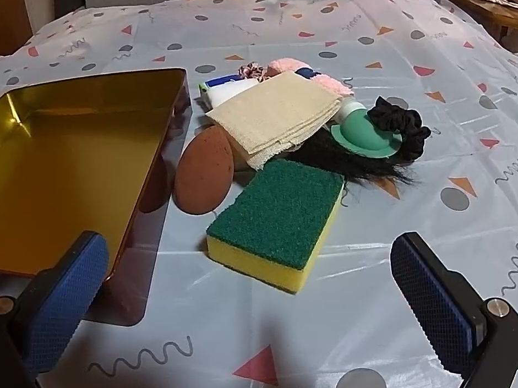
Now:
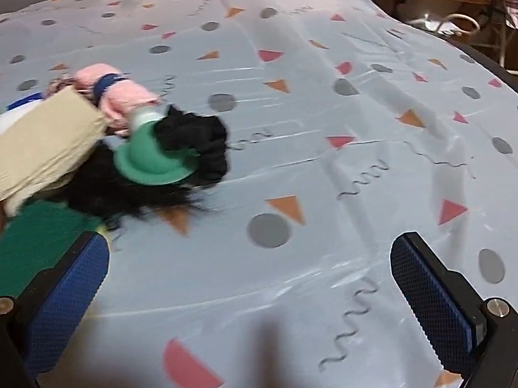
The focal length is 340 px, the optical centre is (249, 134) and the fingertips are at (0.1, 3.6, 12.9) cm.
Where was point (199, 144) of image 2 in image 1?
[408, 129]
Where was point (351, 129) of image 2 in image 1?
[496, 134]
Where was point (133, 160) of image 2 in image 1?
[348, 138]
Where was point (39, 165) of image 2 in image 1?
[287, 128]
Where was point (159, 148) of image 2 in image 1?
[375, 129]
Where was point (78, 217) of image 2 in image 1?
[325, 173]
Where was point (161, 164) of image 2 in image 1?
[376, 142]
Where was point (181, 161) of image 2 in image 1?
[389, 142]
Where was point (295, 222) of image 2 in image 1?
[471, 195]
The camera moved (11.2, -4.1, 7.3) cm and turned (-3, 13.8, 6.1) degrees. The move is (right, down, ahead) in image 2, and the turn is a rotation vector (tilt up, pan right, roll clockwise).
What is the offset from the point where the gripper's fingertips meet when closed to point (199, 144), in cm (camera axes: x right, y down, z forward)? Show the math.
In image 1: (408, 129)
Lens distortion: too large to triangulate
Depth by eye ≈ 25.2 cm
Right of the camera = (x − centre x) × depth ÷ focal length = (199 − 249) × 25.2 ÷ 340 = -3.7 cm
Down from the camera = (y − centre y) × depth ÷ focal length = (144 − 134) × 25.2 ÷ 340 = 0.7 cm
Offset = (right, down, depth) − fingertips = (-3.7, 0.7, 25.2) − (0.1, 3.6, 12.9) = (-3.8, -2.9, 12.3) cm
Would closing now pinch that exact spot? no
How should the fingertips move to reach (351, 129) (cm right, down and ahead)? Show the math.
In image 1: (496, 134)
Lens distortion: too large to triangulate
Depth by eye ≈ 33.1 cm
Right of the camera ≈ 10.3 cm
Down from the camera ≈ -0.5 cm
Offset = (right, down, depth) − fingertips = (10.3, -0.5, 33.1) − (0.1, 3.6, 12.9) = (10.2, -4.1, 20.2) cm
Would closing now pinch that exact spot? no
